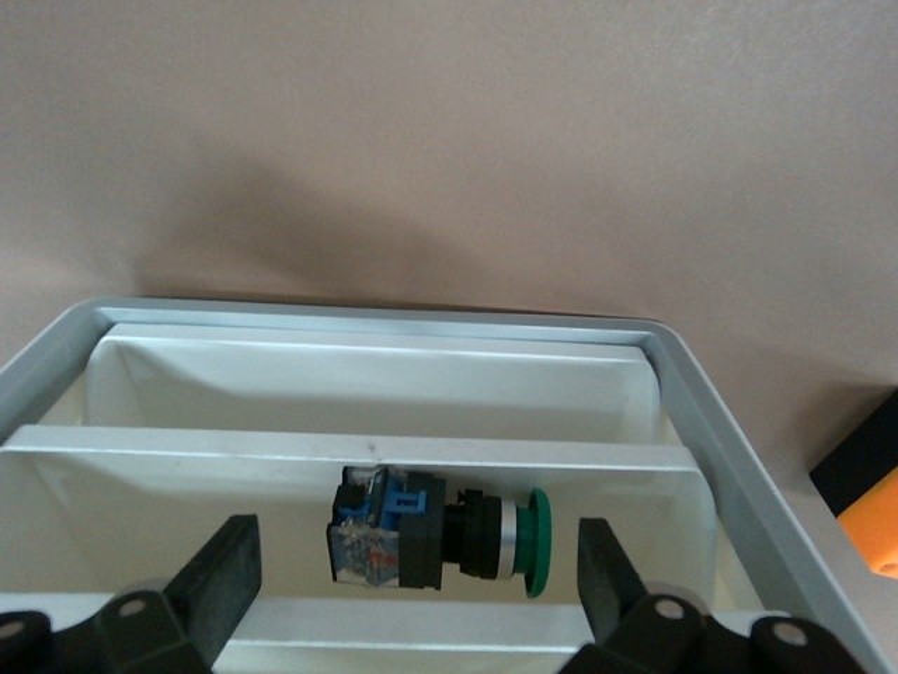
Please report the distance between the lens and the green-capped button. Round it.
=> 19 centimetres
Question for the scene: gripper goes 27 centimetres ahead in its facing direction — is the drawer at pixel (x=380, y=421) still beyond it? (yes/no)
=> no
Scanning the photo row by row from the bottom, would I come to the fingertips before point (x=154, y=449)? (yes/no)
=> yes
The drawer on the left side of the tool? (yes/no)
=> yes
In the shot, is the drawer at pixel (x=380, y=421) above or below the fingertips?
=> above
